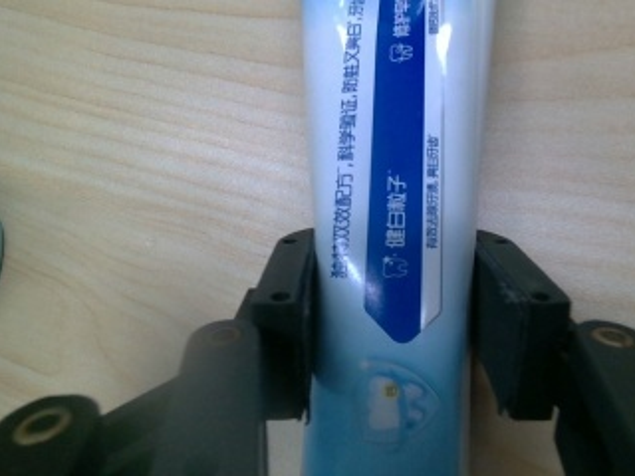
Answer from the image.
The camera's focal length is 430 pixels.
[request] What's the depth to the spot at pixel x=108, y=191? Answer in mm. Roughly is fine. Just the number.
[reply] 141
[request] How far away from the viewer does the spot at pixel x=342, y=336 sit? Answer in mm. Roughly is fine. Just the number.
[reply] 79
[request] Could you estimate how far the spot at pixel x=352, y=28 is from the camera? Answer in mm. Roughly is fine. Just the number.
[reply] 84
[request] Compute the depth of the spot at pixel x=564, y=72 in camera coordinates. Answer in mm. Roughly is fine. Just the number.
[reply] 107
